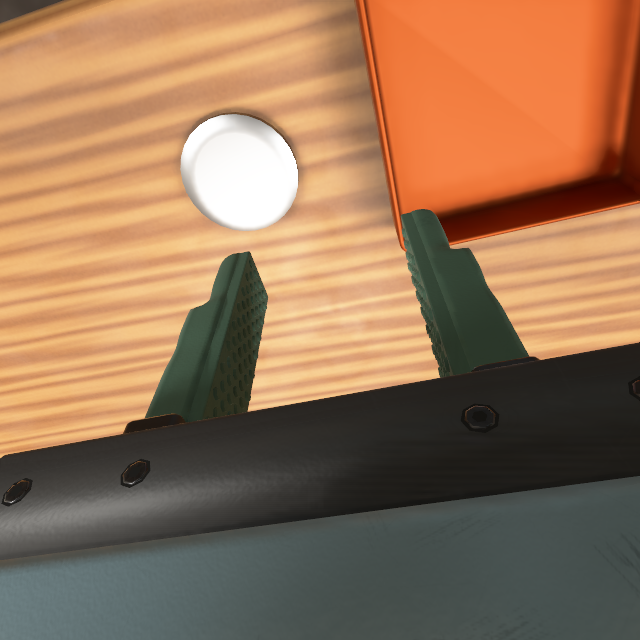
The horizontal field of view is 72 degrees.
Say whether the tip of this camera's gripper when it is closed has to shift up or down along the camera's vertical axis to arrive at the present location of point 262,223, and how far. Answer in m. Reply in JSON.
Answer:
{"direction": "up", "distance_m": 0.036}

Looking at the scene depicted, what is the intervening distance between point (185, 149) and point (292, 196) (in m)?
0.063

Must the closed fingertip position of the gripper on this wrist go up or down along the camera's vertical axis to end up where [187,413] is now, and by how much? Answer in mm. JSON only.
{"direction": "down", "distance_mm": 41}

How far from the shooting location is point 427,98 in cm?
22.6

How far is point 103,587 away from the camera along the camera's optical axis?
0.053 m

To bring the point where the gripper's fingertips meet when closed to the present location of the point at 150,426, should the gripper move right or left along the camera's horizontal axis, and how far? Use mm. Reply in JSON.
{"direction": "left", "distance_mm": 37}

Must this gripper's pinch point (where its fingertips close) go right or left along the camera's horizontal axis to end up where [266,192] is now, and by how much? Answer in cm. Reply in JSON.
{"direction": "left", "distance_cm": 3.4}

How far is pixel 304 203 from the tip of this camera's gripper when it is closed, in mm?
123

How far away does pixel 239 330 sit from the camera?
4.88 inches

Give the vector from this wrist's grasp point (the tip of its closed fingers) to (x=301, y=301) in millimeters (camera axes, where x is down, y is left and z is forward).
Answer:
(8, 16, 155)

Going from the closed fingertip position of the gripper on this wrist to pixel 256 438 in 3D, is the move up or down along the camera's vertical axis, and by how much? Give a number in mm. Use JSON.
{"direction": "down", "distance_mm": 39}

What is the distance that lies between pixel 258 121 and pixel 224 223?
62 millimetres

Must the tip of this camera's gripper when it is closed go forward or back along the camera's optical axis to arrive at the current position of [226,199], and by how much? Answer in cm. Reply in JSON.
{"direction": "forward", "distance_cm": 10.4}

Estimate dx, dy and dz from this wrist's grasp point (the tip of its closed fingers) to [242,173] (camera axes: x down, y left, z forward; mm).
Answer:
(-60, 47, 95)

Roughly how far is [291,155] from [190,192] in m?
0.062

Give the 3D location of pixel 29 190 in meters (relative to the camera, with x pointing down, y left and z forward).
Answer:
(-0.076, 0.171, 0.261)

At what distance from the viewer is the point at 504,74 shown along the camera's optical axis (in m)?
0.219

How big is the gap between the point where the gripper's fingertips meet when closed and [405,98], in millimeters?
125

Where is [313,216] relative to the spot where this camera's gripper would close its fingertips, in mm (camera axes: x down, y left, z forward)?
(-42, 7, 117)

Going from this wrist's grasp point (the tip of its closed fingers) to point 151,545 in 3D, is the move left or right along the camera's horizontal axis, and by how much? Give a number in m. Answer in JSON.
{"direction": "left", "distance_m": 0.025}
